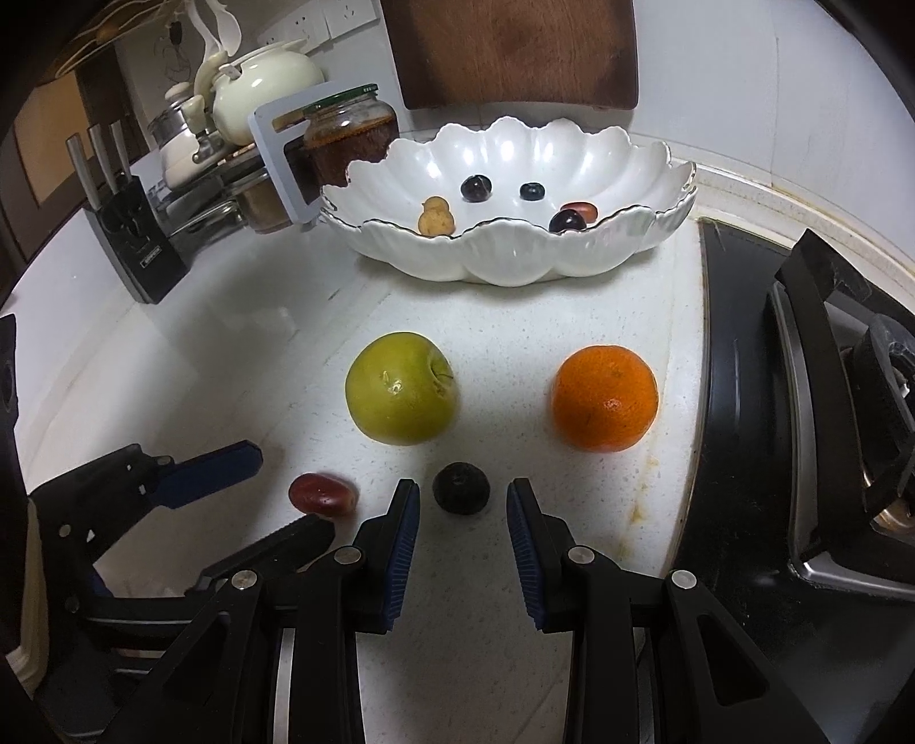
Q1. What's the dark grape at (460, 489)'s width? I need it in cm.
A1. 2.3 centimeters

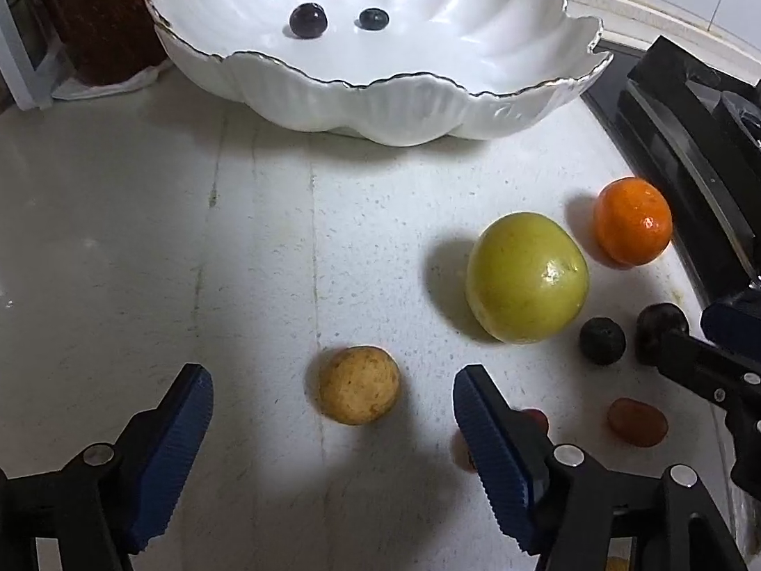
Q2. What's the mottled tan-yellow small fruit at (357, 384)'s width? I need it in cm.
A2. 2.8 centimeters

